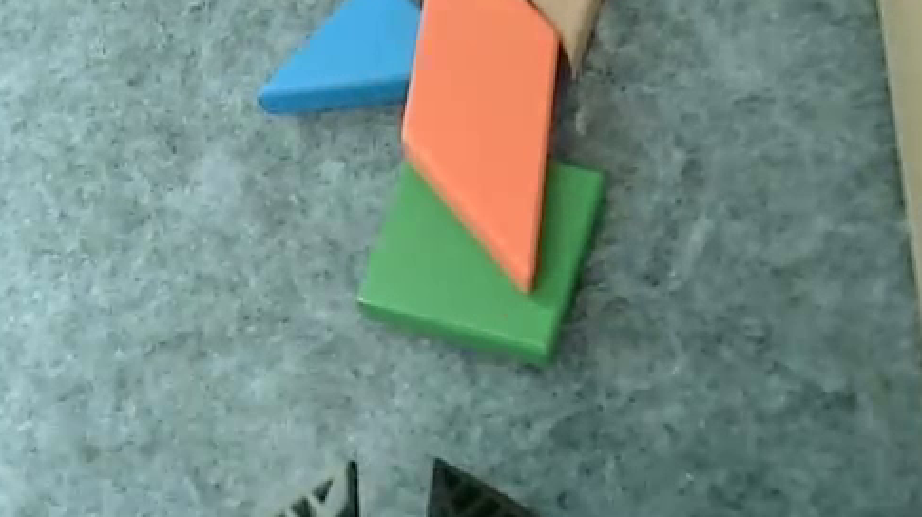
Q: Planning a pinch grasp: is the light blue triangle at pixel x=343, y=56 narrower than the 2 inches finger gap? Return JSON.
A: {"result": true}
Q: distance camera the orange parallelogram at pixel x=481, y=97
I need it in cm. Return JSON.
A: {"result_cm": 14}
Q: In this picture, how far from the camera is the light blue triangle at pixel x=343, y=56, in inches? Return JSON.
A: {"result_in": 6}
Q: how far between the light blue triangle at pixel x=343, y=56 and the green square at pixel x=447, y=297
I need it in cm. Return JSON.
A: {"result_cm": 5}
